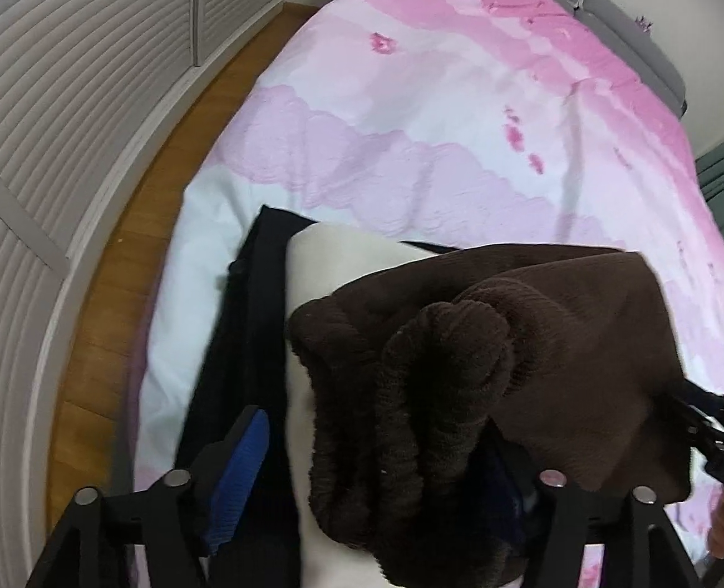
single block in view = no
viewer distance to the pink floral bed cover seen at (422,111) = 39 cm
